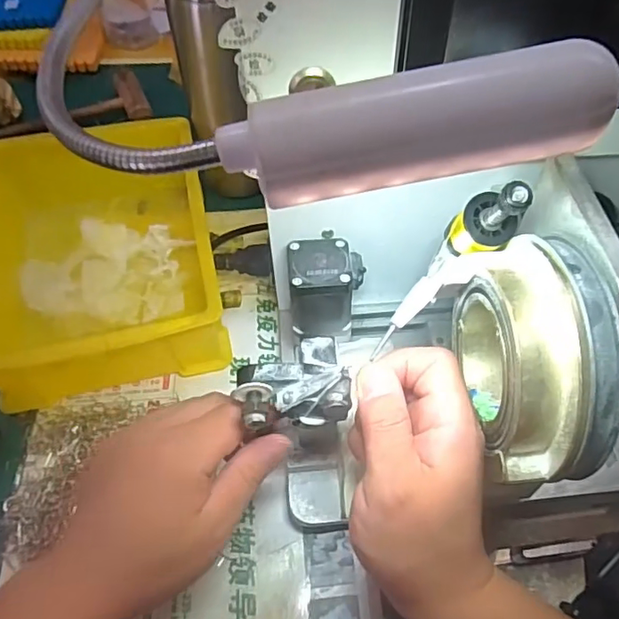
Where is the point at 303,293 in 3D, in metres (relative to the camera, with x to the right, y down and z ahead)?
(-0.003, -0.009, 0.352)

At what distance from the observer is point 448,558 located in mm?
226

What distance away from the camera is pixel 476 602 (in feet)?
0.74

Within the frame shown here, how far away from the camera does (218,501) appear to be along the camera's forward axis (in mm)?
277

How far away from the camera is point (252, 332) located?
456mm

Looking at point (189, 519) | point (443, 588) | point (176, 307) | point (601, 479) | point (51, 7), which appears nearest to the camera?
point (443, 588)

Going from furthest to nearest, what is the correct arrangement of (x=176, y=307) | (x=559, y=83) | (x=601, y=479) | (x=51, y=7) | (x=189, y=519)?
(x=51, y=7) > (x=176, y=307) > (x=601, y=479) > (x=189, y=519) > (x=559, y=83)

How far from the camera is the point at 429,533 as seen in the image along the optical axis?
22.6cm

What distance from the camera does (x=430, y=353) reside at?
0.26m

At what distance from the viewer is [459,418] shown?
0.792ft

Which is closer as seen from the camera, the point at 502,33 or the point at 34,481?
the point at 502,33

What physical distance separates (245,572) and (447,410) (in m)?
0.19

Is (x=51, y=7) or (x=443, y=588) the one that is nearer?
(x=443, y=588)

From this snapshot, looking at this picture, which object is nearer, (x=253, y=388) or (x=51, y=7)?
(x=253, y=388)

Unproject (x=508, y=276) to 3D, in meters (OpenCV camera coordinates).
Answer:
(0.092, -0.015, 0.243)

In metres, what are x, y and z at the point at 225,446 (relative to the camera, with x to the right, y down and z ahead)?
(-0.043, 0.073, 0.282)

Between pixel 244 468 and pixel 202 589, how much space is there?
0.11m

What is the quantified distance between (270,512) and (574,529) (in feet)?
0.69

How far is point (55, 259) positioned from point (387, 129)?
0.45m

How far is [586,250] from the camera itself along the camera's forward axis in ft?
0.76

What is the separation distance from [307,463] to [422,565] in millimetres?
143

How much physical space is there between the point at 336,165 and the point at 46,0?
0.74 m

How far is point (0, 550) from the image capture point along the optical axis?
0.36m
